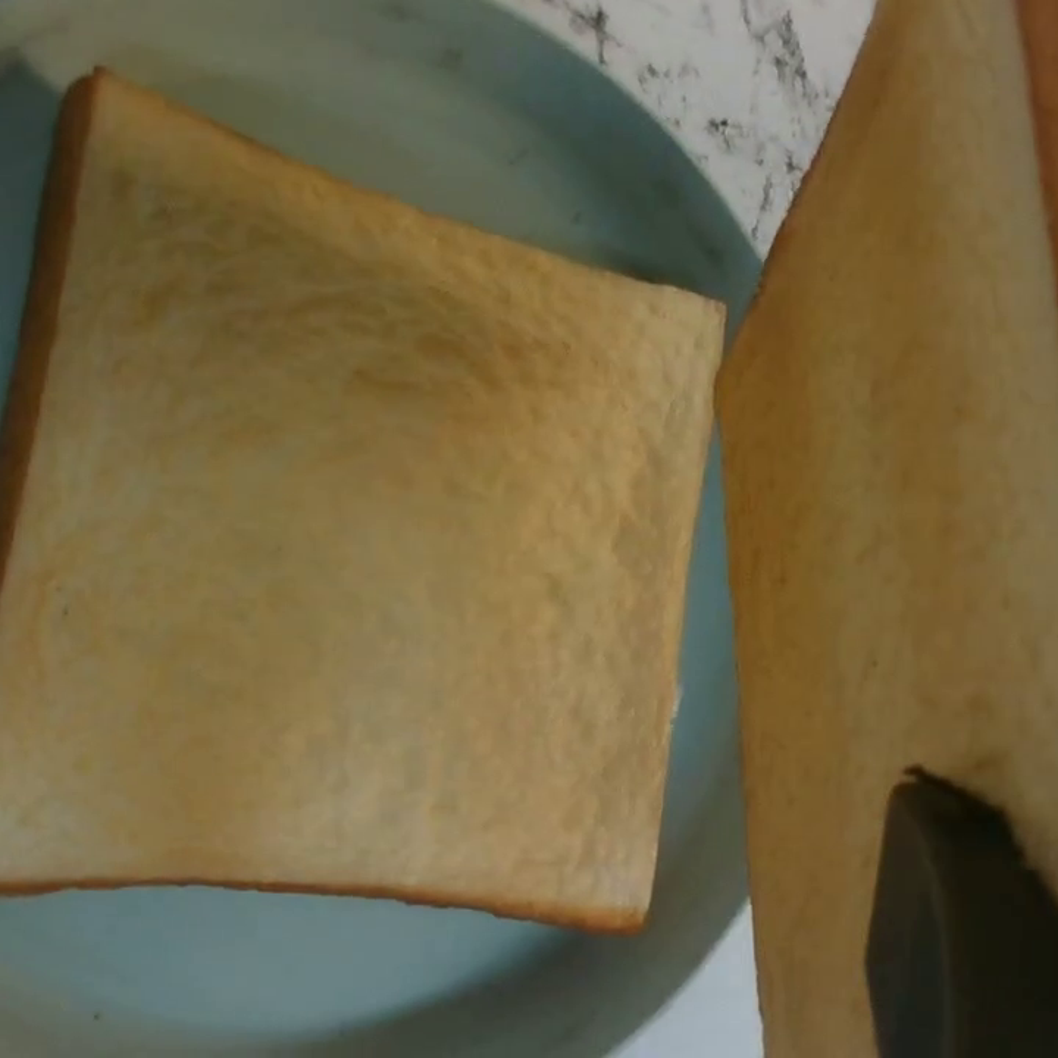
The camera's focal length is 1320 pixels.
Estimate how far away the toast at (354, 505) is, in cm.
18.8
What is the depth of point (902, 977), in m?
0.106
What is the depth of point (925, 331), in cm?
11.5
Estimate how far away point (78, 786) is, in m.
0.171
